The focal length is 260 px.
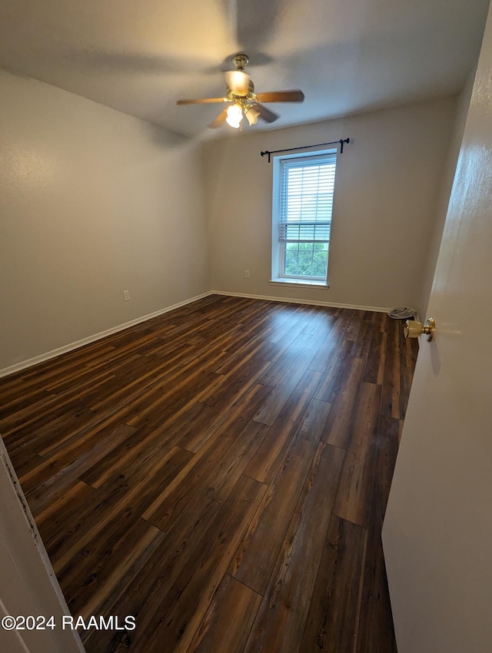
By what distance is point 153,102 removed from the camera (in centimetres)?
271

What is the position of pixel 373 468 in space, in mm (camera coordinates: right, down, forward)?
(669, 745, 1344)

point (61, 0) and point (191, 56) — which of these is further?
point (191, 56)

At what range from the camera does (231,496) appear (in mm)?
1220

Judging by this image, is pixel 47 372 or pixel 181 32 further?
pixel 47 372

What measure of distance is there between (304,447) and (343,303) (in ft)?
9.48

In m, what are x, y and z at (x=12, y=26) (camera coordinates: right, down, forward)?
(-1.50, -1.93, 1.64)

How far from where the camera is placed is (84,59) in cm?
200

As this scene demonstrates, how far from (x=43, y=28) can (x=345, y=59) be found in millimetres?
2176

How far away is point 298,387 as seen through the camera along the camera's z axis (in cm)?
204

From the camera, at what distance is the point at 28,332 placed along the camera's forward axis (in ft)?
8.21

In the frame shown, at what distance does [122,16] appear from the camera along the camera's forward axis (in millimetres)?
1597

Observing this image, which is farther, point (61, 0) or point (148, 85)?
point (148, 85)

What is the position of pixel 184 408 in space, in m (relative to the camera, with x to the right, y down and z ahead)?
(-0.44, 0.59, 1.84)

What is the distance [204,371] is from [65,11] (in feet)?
8.32

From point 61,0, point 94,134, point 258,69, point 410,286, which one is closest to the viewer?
point 61,0

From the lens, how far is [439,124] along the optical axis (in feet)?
9.29

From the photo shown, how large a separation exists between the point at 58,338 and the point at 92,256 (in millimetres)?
973

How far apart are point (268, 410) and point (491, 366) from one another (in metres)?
1.51

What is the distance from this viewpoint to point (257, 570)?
95 centimetres

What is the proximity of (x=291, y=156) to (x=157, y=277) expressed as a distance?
2.62 m

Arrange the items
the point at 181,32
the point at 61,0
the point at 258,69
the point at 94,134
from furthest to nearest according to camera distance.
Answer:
the point at 94,134, the point at 258,69, the point at 181,32, the point at 61,0

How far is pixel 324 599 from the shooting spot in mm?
870
